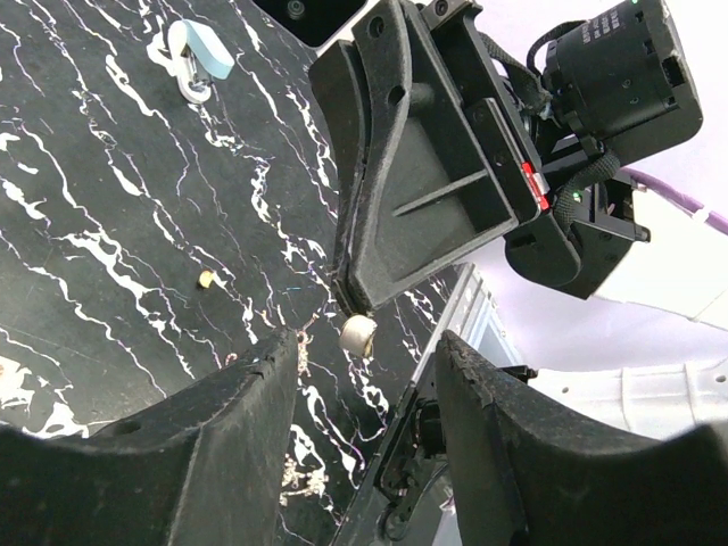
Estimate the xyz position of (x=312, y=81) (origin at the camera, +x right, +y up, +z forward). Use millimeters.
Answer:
(-22, 82, 211)

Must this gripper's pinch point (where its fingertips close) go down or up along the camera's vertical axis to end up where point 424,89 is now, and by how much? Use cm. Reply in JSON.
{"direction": "up", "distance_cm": 8.8}

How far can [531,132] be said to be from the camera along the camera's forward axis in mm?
249

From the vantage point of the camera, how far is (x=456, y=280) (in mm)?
729

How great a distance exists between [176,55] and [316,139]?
174 mm

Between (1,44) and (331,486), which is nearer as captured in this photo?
(1,44)

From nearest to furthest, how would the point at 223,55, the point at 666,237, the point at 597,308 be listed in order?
1. the point at 666,237
2. the point at 223,55
3. the point at 597,308

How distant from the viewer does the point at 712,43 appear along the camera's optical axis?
0.490m

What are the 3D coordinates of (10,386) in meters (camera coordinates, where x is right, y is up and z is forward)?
(-0.205, -0.066, 0.284)

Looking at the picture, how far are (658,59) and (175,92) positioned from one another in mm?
369

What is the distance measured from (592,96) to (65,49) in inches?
14.27

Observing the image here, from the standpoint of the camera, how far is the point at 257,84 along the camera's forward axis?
1.674ft

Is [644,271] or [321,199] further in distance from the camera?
[321,199]

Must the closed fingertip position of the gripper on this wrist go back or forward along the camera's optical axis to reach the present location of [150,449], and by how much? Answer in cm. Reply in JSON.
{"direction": "back", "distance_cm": 9.7}

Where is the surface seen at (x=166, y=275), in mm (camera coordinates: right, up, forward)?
(-151, -2, 377)

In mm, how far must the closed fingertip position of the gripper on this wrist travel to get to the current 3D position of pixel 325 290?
362

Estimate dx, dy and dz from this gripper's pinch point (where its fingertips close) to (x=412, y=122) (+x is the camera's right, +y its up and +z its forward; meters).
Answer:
(0.018, 0.076, 0.038)

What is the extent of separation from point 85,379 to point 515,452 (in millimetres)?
324

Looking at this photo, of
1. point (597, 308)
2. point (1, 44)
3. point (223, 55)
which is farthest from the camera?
point (597, 308)

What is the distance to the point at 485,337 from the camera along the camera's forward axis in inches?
29.47

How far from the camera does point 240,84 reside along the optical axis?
49.1 cm

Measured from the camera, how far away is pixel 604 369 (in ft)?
2.548

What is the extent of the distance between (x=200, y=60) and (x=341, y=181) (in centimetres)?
30.4

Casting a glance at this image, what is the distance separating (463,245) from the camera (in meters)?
0.174

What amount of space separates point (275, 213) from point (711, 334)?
0.618 m

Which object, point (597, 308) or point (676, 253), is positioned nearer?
point (676, 253)

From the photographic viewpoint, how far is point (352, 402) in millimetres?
495
